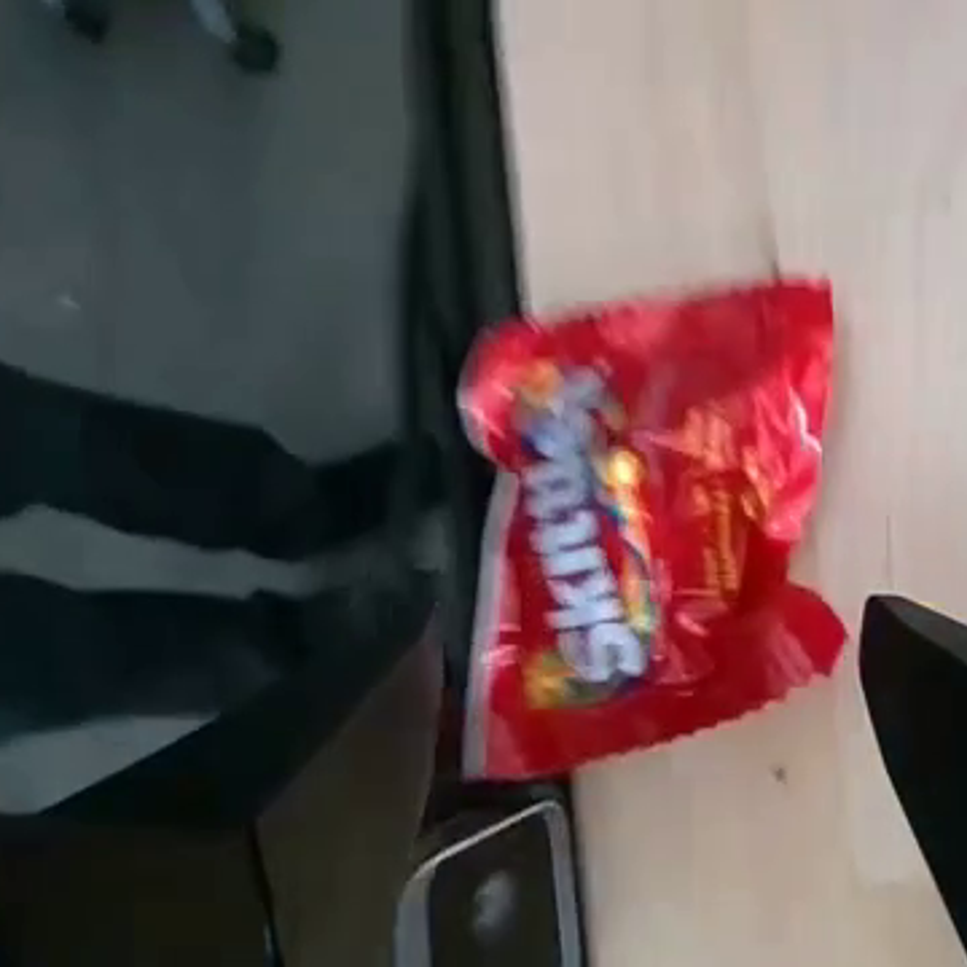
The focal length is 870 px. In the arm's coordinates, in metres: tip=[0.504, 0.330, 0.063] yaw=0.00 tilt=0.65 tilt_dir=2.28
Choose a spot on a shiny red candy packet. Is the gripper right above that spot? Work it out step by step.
Shiny red candy packet: at (643, 525)
Going straight down, the gripper lands at: (750, 620)
Error right in the image ~ -0.017 m
Error up in the image ~ 0.015 m
Image right, in the arm's axes = (cos(yaw), sin(yaw)) = (cos(0.00), sin(0.00)) = (1.000, 0.000)
Image up, in the arm's axes = (-sin(yaw), cos(yaw)) = (0.000, 1.000)
Move = error right * image right + error up * image up = -0.017 * (1.000, 0.000) + 0.015 * (0.000, 1.000) = (-0.017, 0.015) m
Target = tip + move = (0.504, 0.330) + (-0.017, 0.015) = (0.487, 0.345) m
Length of the move = sqrt((-0.017)**2 + 0.015**2) = 0.023 m
Lined up (within 0.02 m)? 0.023 >= 0.02, so no
